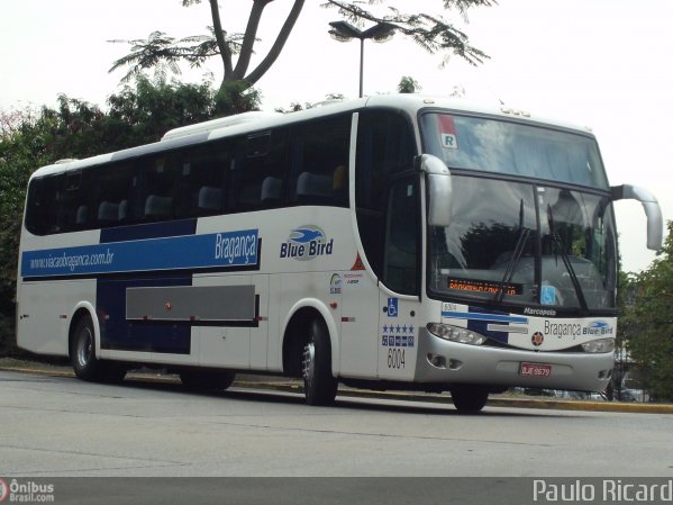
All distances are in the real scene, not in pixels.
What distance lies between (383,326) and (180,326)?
5.33m

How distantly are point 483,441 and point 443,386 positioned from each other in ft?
15.4

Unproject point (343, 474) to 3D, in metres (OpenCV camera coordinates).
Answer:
(0.04, 1.48, 9.37)

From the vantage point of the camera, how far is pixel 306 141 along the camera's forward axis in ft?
59.3

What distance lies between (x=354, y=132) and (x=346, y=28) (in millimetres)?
14472

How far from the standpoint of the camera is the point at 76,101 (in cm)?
3658

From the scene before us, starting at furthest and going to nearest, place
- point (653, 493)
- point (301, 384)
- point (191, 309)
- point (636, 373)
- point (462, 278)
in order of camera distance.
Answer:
point (636, 373)
point (301, 384)
point (191, 309)
point (462, 278)
point (653, 493)

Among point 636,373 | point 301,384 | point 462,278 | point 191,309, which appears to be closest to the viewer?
point 462,278

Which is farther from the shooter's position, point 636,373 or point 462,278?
point 636,373

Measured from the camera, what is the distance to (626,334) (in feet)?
217

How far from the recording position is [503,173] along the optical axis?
1619 centimetres

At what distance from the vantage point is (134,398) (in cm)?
1814

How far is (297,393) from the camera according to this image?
23.7 meters

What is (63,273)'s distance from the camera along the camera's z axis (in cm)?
2426

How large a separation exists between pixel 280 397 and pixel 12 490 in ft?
42.0

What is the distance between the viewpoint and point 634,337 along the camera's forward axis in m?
63.8

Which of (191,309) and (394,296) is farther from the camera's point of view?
(191,309)

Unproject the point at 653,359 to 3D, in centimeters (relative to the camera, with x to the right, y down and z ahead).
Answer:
(1416, 477, 6284)

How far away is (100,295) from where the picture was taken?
23086 mm

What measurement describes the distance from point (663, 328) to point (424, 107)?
48057 mm

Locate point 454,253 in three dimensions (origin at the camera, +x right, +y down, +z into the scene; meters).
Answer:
(1.32, 0.01, 15.71)

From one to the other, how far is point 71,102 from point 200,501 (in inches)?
1177

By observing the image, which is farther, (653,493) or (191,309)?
(191,309)
